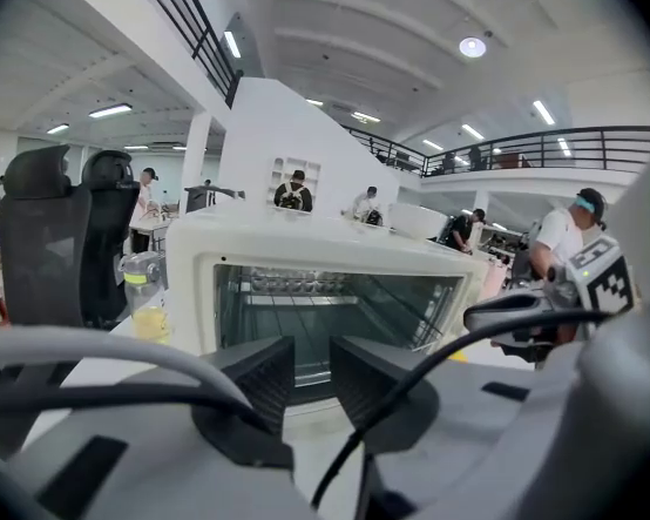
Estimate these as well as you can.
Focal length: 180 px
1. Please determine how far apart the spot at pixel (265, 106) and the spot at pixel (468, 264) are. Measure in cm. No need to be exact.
435 cm.
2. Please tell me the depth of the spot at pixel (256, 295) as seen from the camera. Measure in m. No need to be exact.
0.38 m.
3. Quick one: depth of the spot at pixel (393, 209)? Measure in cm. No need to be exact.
28 cm.
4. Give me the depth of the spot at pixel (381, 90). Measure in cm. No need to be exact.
400 cm.
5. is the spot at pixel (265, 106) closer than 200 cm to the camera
No.
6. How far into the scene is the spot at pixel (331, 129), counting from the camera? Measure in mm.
3198 mm.
